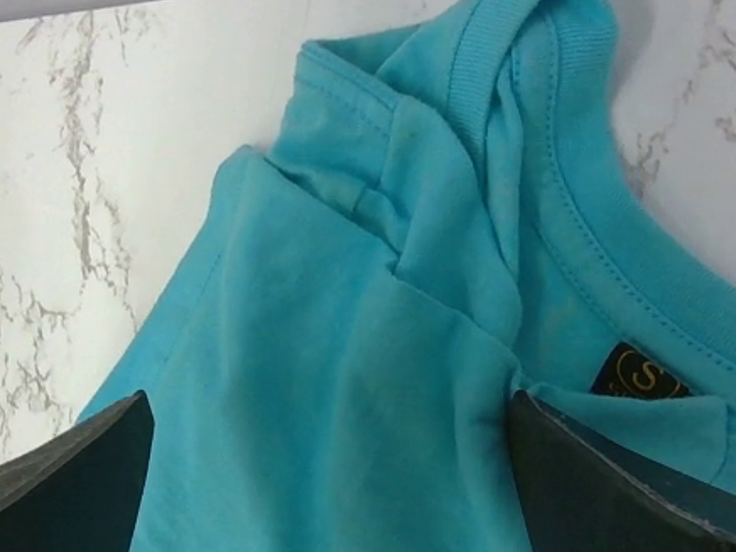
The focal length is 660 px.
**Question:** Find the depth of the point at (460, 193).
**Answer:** 0.158m

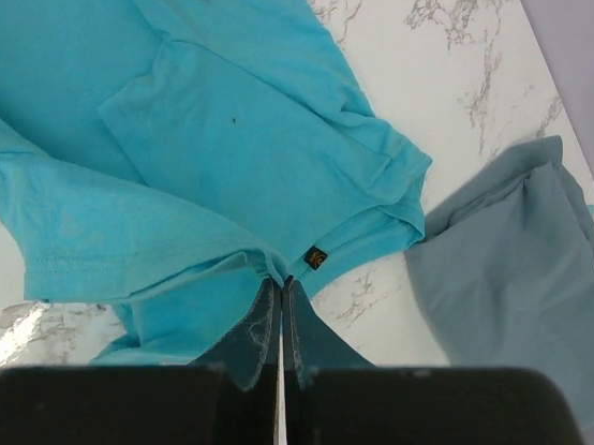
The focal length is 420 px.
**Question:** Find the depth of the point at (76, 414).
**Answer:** 0.031m

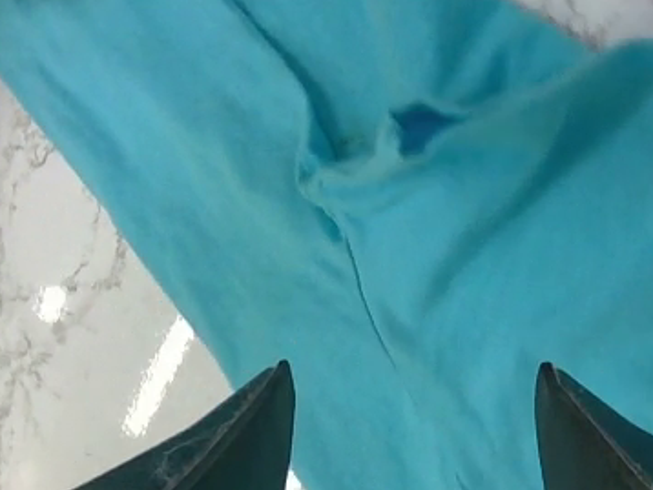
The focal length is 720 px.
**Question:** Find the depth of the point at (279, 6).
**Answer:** 0.266m

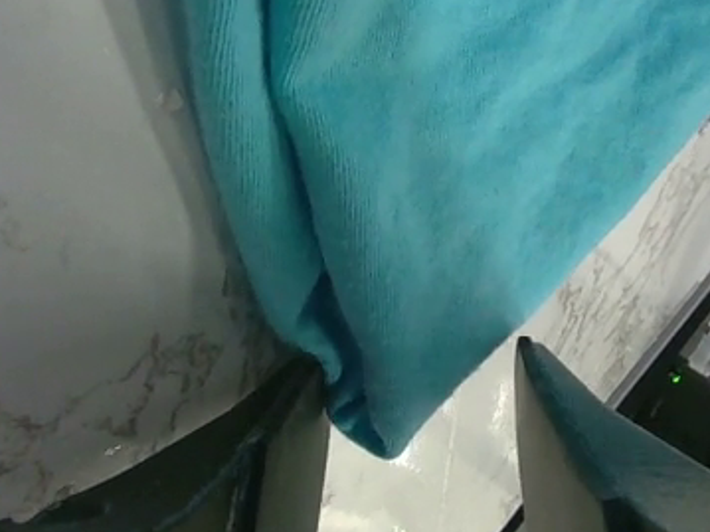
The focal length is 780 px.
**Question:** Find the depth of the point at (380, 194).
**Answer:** 0.108m

